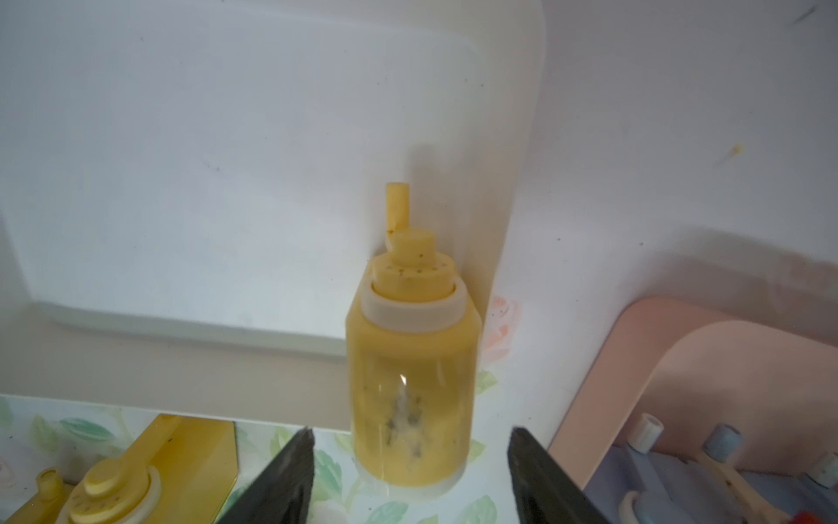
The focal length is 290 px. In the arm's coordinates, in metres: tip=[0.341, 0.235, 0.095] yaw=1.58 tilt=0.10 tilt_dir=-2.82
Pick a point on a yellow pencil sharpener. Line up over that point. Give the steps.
Yellow pencil sharpener: at (410, 363)
Spot straight below the gripper: (413, 439)
Offset right in the picture ≈ -0.001 m
Offset up in the picture ≈ 0.029 m
Picture right, in the arm's axes = (cos(yaw), sin(yaw)) = (cos(1.58), sin(1.58)) = (-0.009, 1.000)
Picture up, in the arm's axes = (-sin(yaw), cos(yaw)) = (-1.000, -0.009)
Move = offset right × picture right + offset up × picture up = -0.001 × (-0.009, 1.000) + 0.029 × (-1.000, -0.009) = (-0.029, -0.001) m
New position = tip + move = (0.341, 0.235) + (-0.029, -0.001) = (0.312, 0.234) m
Length of the move = √((-0.029)² + (-0.001)²) = 0.029 m
Lined up already (within 0.02 m)? 0.029 ≥ 0.02, so no
